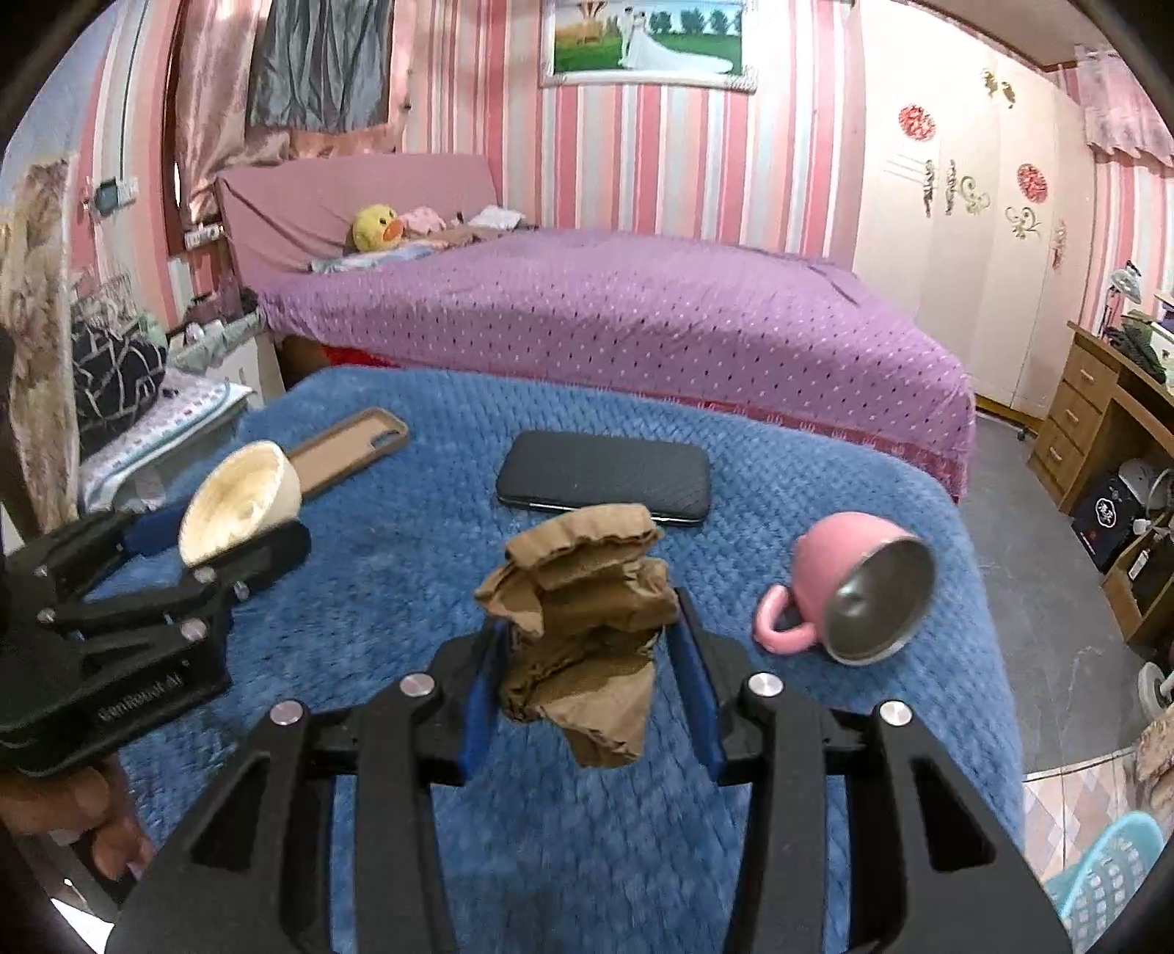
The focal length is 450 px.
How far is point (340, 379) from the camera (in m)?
0.475
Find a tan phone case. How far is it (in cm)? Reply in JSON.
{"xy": [368, 435], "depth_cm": 38.0}
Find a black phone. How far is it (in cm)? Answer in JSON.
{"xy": [556, 472], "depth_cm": 32.9}
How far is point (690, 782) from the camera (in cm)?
16.7
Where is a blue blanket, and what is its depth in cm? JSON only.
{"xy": [560, 859], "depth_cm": 13.8}
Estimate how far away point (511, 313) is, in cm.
94.9
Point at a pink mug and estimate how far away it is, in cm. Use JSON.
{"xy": [845, 564], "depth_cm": 19.3}
